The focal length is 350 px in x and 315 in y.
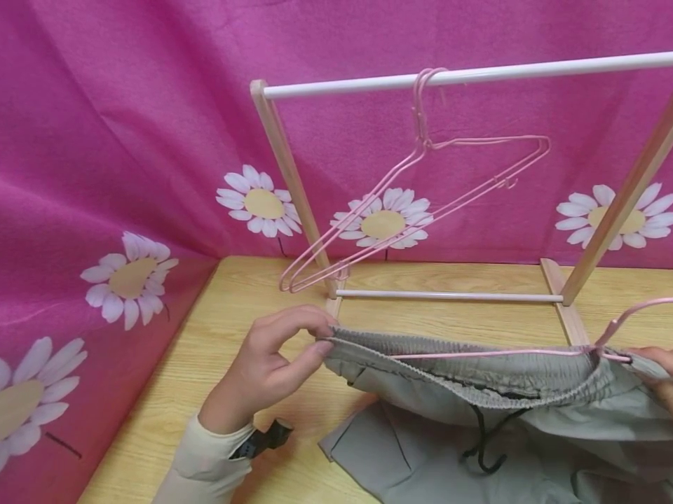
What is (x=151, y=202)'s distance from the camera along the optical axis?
0.56m

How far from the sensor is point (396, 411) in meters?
0.52

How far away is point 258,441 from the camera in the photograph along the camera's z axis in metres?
0.38

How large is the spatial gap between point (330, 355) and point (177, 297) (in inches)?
16.53

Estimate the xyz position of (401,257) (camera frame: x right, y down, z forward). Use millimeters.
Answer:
(137, 12, 737)

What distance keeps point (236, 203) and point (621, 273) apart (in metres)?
0.75

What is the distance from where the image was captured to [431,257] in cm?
72.5

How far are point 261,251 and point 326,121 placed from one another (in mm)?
390

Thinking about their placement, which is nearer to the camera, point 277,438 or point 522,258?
point 277,438

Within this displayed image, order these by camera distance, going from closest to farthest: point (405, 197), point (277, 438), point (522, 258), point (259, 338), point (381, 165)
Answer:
1. point (259, 338)
2. point (277, 438)
3. point (381, 165)
4. point (405, 197)
5. point (522, 258)

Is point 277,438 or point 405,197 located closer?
point 277,438

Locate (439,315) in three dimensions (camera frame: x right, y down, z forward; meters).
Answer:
(0.193, 0.131, 0.652)

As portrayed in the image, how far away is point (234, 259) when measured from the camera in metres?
0.83

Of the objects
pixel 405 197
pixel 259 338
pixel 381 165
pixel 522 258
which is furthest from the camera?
pixel 522 258

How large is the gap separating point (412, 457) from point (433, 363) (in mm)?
213

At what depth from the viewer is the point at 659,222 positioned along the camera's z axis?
21.86 inches

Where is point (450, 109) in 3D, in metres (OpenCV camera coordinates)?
(0.160, -0.222, 0.485)

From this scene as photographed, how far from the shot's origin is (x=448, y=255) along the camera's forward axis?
28.14 inches

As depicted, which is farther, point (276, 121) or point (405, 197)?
point (405, 197)

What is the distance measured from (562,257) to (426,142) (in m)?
0.48

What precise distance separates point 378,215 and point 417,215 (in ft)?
0.24

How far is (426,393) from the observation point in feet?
1.22

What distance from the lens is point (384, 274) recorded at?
2.425 ft
